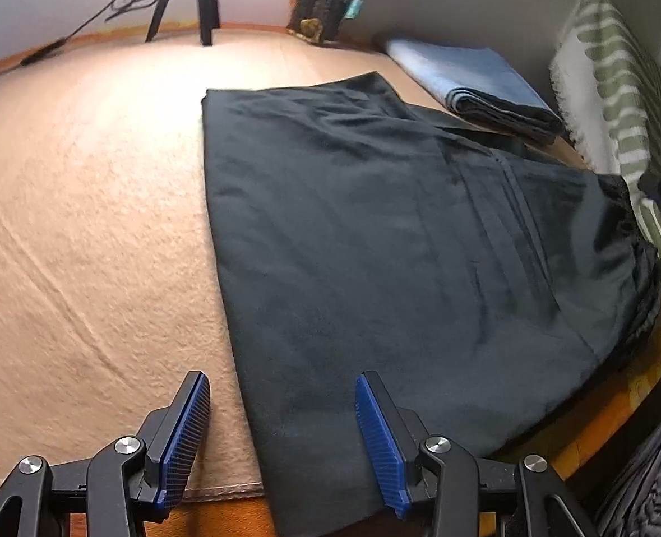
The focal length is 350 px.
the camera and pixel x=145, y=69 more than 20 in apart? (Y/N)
N

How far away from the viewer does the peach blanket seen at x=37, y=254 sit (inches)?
4.5 in

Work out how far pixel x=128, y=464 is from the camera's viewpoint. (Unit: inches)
2.3 in

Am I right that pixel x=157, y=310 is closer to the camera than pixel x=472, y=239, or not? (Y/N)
Y

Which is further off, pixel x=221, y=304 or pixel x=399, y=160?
pixel x=399, y=160

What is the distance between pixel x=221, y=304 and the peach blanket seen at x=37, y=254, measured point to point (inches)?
3.7 in

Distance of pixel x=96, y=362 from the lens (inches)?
3.9 in

